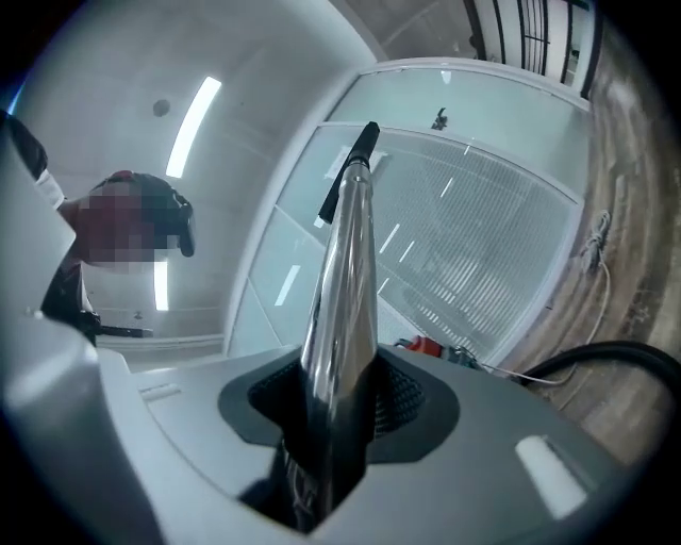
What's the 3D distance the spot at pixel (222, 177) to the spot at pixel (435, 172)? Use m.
2.90 m

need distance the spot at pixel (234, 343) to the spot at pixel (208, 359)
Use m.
1.02 m

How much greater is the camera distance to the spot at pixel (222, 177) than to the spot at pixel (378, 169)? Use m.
0.96 m

